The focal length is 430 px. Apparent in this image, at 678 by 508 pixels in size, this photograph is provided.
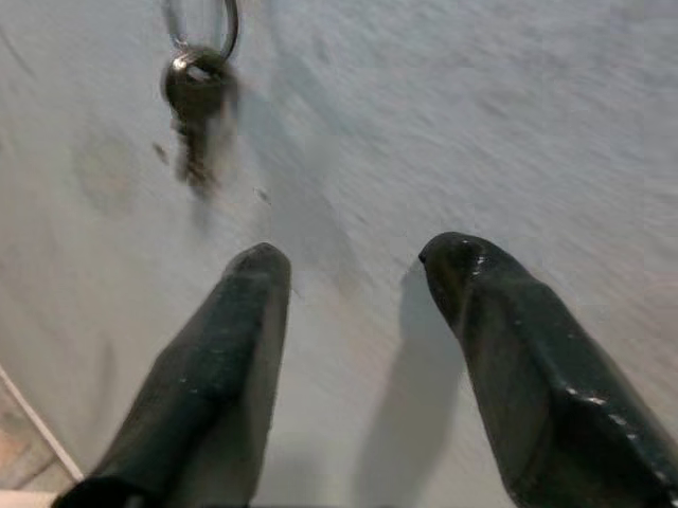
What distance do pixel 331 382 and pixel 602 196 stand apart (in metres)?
0.109

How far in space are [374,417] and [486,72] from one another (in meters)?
0.114

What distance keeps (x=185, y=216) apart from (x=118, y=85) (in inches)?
2.17

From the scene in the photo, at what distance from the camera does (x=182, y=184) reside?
0.160 meters

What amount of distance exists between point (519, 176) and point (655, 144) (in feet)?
0.072

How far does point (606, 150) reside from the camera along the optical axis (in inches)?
2.97

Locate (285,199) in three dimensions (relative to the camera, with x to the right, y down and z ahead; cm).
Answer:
(-1.5, -1.4, 13.1)

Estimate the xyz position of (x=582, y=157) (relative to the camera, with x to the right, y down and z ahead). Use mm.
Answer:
(45, -16, 78)

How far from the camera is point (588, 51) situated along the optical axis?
0.239ft

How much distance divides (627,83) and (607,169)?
0.57 inches

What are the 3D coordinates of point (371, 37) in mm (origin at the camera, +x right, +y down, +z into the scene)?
(8, -45, 94)

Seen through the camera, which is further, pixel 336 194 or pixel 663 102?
pixel 336 194

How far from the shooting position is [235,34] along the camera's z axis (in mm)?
116

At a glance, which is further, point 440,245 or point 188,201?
point 188,201

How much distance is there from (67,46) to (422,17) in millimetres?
164

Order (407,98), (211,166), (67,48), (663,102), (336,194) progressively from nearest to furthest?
1. (663,102)
2. (407,98)
3. (336,194)
4. (211,166)
5. (67,48)

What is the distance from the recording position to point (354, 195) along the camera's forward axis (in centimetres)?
11.3

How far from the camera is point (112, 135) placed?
183 mm

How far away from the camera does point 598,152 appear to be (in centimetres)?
7.6

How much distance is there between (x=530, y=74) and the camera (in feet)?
0.256

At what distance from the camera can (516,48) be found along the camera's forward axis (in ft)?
0.254

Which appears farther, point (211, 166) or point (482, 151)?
point (211, 166)

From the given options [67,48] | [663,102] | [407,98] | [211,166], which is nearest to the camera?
[663,102]
